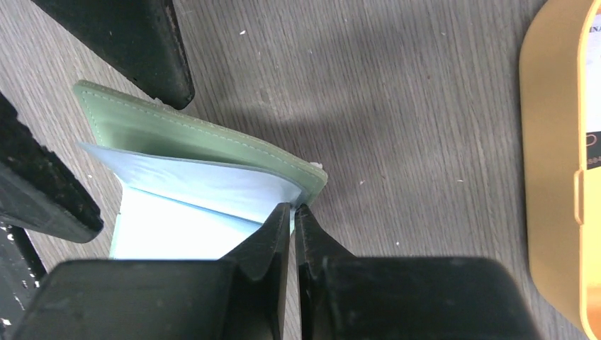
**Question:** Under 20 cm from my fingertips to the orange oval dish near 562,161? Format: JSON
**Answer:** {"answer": true}

